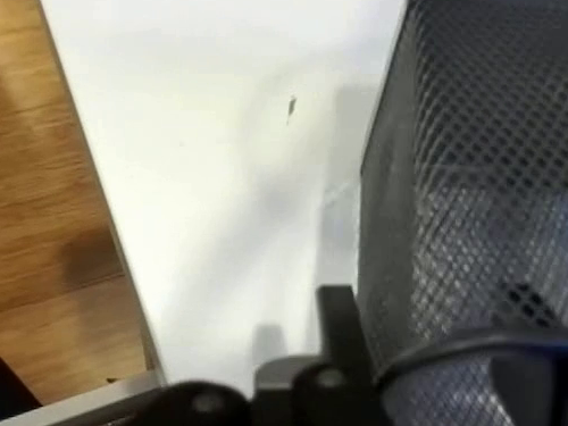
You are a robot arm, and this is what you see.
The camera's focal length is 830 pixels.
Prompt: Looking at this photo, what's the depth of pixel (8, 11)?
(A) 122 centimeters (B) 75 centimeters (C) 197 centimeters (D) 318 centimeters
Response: A

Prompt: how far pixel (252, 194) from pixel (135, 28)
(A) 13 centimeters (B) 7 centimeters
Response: B

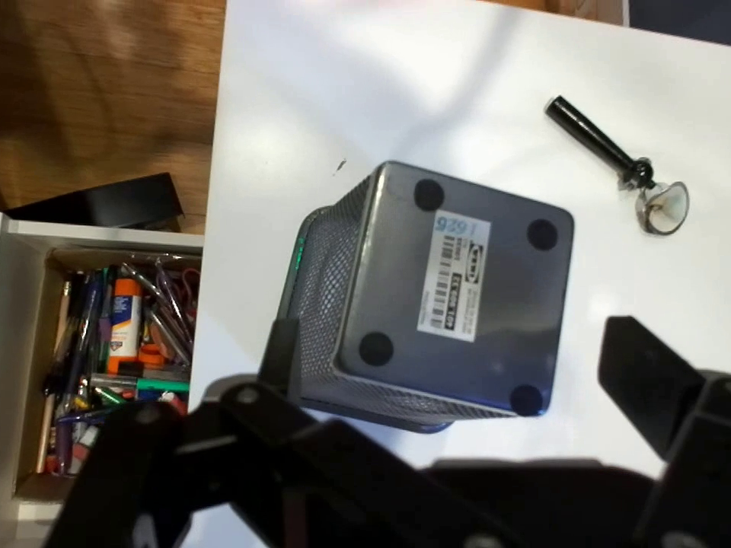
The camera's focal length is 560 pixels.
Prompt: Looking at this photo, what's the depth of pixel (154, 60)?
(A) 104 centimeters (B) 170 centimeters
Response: A

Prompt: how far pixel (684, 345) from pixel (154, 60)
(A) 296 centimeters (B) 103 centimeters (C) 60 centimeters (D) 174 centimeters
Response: B

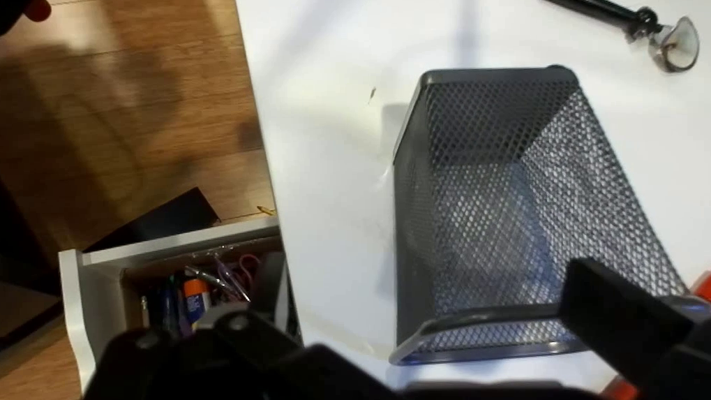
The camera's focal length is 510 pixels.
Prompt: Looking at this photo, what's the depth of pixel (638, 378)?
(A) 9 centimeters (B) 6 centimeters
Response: A

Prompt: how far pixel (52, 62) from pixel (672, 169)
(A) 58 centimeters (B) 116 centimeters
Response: B

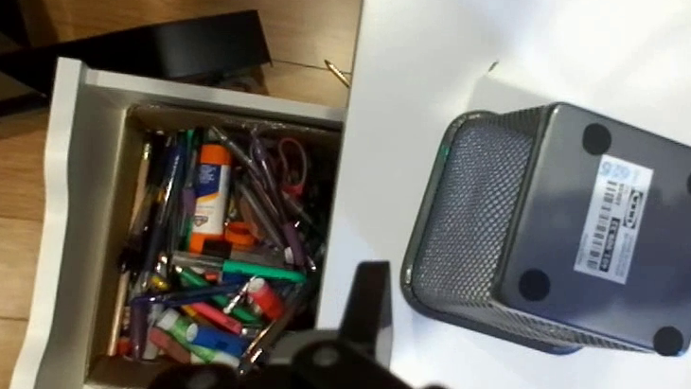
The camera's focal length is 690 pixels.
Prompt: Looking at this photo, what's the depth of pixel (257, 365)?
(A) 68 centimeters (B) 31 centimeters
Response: A

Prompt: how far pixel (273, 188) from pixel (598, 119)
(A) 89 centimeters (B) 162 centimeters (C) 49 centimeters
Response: C

